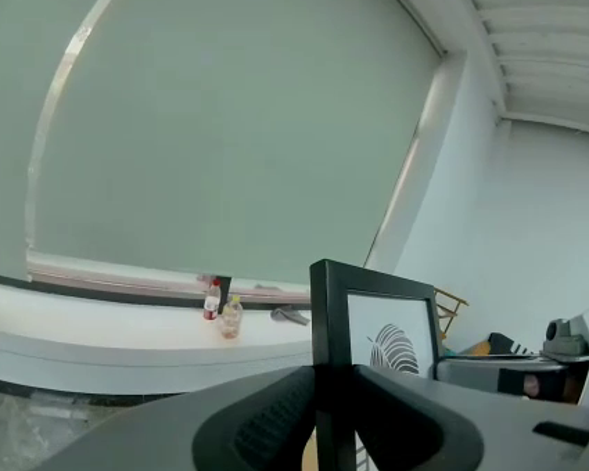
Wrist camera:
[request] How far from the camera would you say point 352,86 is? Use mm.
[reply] The depth is 1050 millimeters.
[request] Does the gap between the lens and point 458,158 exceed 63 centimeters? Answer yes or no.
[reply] yes
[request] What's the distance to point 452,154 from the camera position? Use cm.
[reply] Its depth is about 130.4 centimeters.
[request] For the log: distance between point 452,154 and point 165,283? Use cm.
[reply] Around 215.2 centimeters.
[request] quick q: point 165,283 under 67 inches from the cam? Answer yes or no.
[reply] yes
